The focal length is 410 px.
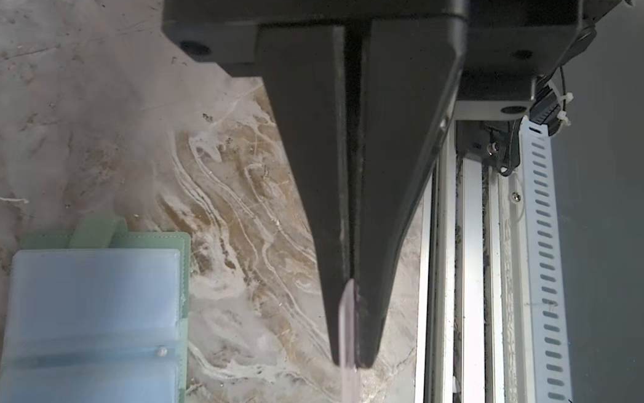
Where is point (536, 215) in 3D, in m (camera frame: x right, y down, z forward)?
(0.219, 0.014, 0.413)

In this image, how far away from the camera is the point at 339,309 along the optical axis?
0.10 m

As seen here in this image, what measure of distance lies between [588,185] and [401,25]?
457 mm

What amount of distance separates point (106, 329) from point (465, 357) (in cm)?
27.0

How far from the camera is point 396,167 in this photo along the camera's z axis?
9.5 centimetres

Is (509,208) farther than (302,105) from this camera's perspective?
Yes

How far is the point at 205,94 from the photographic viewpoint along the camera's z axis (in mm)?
362

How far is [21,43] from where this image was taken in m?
0.34

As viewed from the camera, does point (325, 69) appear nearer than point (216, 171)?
Yes

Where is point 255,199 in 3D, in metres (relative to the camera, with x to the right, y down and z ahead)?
(-0.053, 0.000, 0.339)

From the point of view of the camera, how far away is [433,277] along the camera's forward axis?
359mm

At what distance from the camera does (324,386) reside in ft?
0.99

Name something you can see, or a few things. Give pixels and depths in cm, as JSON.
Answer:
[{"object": "card holder", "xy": [87, 375], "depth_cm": 25.5}]

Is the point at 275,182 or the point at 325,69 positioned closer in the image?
the point at 325,69

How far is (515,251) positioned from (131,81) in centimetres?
36.9

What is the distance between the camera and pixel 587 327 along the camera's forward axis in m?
0.38

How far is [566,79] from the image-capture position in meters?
0.50

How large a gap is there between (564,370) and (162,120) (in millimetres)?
400
